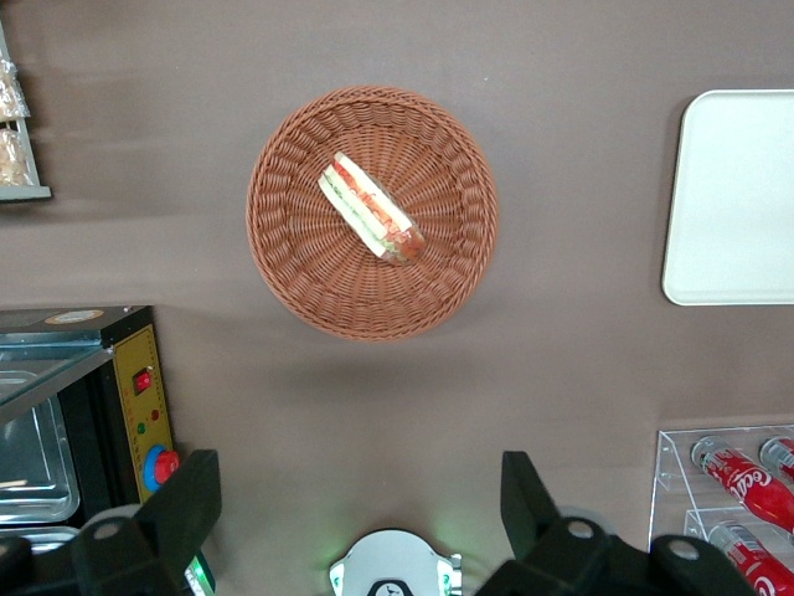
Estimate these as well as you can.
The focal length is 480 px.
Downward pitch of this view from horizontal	77 deg
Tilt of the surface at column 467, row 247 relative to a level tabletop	53 deg
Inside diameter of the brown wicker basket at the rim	273 millimeters
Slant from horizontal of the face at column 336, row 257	1 deg
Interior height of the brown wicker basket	43 millimeters
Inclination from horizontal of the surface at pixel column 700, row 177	0 deg
